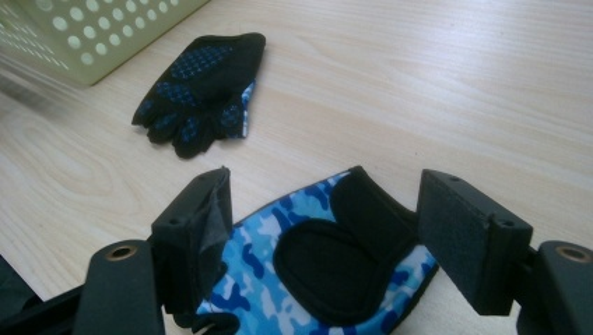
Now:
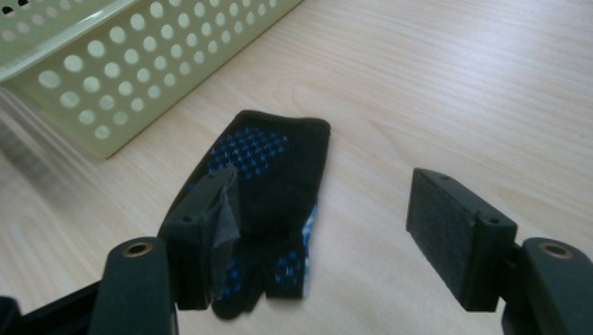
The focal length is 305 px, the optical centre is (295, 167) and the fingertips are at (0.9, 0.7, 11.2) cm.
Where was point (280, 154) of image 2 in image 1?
[226, 56]
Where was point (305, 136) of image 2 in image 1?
[245, 44]
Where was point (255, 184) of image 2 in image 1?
[206, 72]
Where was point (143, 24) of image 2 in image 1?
out of view
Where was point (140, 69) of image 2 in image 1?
[115, 9]
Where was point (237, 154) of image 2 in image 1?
[194, 62]
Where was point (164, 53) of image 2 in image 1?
out of view
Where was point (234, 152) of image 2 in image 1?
[192, 61]
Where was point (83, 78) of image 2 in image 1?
[69, 7]
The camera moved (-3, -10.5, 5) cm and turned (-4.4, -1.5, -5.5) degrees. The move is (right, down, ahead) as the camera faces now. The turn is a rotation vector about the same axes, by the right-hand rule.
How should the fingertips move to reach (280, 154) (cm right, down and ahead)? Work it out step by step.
Match in image 1: (226, 56)
Lens distortion: small
With the camera's turn undone = (226, 56) rotated by (4.4, 1.5, 5.5) degrees = (245, 23)
Parallax in y = 23 - 154 = -131 px
Pixels from centre = 23 - 167 = -144 px
Depth = (focal length * move down - pixels from centre * move ahead) / parallax = (305 * (-10.5) - (-144) * 5) / (-131) = (-3202.5 - (-720)) / (-131) = -2482.5 / (-131) = 19.0 cm
Right of the camera = (x - centre x) * depth / focal length = (280 - 295) * 19.0 / 305 = -0.9 cm
Down from the camera = (y - centre y) * depth / focal length = (154 - 167) * 19.0 / 305 = -0.8 cm
From the fingertips = (right, down, depth) - fingertips = (-0.9, -0.8, 19.0) - (0.9, 0.7, 11.2) = (-1.8, -1.5, 7.8) cm
Would the fingertips close on that exact spot? no
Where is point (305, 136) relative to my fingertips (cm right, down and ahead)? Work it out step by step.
Match in image 1: (245, 44)
Lens distortion: small
With the camera's turn undone = (245, 44) rotated by (4.4, 1.5, 5.5) degrees = (265, 12)
Parallax in y = 12 - 136 = -124 px
Pixels from centre = 12 - 167 = -155 px
Depth = (focal length * move down - pixels from centre * move ahead) / parallax = (305 * (-10.5) - (-155) * 5) / (-124) = (-3202.5 - (-775)) / (-124) = -2427.5 / (-124) = 19.6 cm
Right of the camera = (x - centre x) * depth / focal length = (305 - 295) * 19.6 / 305 = 0.6 cm
Down from the camera = (y - centre y) * depth / focal length = (136 - 167) * 19.6 / 305 = -2.0 cm
From the fingertips = (right, down, depth) - fingertips = (0.6, -2.0, 19.6) - (0.9, 0.7, 11.2) = (-0.3, -2.7, 8.4) cm
Would the fingertips close on that exact spot? no
